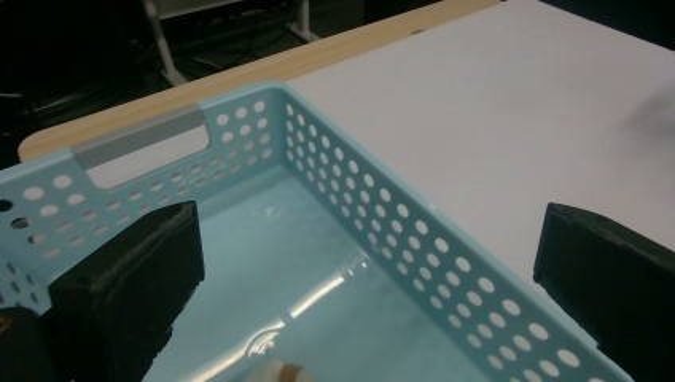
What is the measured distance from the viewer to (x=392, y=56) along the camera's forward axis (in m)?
0.471

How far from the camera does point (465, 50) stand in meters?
0.494

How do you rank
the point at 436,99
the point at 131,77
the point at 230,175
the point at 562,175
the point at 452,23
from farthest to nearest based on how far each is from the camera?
the point at 131,77 → the point at 452,23 → the point at 436,99 → the point at 562,175 → the point at 230,175

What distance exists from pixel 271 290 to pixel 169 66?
156.9 cm

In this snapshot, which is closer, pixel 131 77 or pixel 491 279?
pixel 491 279

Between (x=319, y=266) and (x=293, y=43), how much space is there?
178.5cm

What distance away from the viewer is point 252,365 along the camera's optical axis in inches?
8.40

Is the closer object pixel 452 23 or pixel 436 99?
pixel 436 99

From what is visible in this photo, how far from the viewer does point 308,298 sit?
0.794ft

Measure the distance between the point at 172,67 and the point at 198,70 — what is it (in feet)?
0.384

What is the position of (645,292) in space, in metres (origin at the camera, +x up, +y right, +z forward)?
(-0.019, 0.057, 0.063)

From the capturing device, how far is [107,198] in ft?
0.764

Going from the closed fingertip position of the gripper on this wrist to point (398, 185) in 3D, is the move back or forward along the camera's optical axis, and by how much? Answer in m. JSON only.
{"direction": "forward", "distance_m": 0.090}

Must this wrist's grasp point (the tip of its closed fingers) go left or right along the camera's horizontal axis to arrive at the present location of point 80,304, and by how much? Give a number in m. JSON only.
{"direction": "left", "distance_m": 0.049}

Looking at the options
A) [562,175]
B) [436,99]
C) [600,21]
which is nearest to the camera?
[562,175]

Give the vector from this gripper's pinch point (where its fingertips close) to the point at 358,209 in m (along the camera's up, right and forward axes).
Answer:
(-0.005, 0.006, 0.134)

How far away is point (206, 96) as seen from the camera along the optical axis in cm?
42.1

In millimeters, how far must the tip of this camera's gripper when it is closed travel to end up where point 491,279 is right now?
100

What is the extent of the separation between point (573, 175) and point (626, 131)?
4.73 inches

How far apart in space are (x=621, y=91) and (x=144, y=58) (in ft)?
5.808

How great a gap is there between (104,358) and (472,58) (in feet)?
1.723

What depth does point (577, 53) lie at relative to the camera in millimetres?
501

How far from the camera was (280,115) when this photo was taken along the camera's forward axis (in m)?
0.281

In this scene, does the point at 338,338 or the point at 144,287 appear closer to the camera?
the point at 144,287

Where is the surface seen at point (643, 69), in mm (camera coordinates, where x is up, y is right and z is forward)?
(171, 429, 481)

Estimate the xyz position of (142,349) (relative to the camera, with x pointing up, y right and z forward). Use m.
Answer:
(-0.029, -0.036, 0.064)

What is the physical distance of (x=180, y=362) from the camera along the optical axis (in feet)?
0.693
